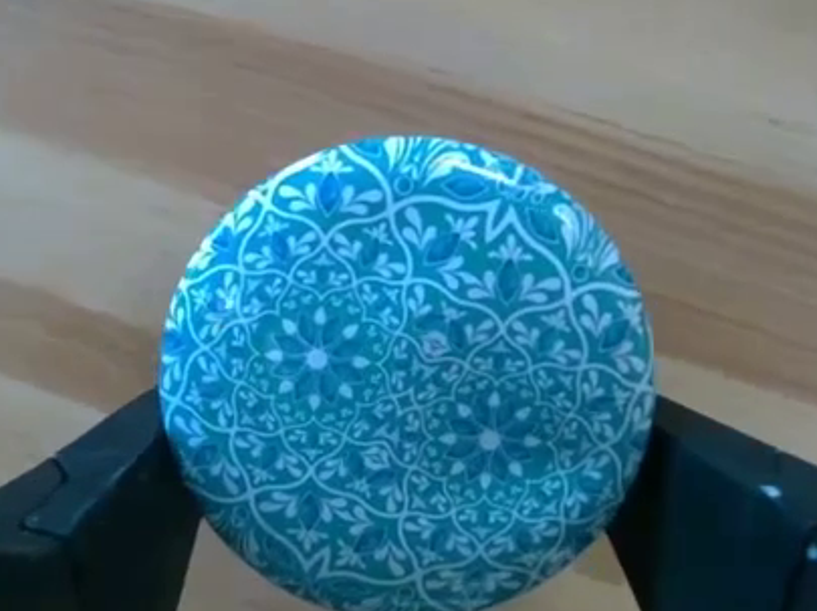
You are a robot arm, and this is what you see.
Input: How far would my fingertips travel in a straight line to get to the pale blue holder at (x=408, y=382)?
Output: The Euclidean distance from the gripper fingertips to the pale blue holder at (x=408, y=382) is 34 mm.
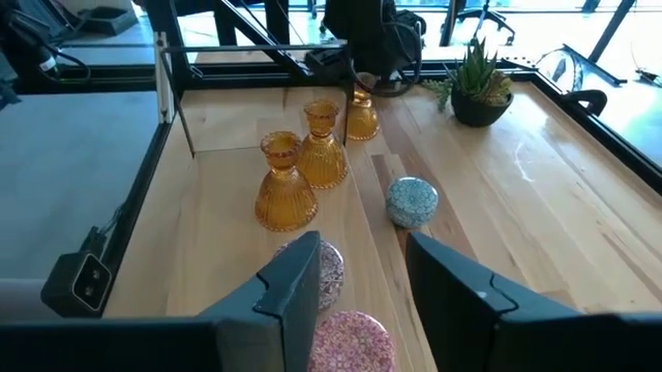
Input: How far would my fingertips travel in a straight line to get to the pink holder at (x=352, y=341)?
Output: The Euclidean distance from the gripper fingertips to the pink holder at (x=352, y=341) is 159 mm.
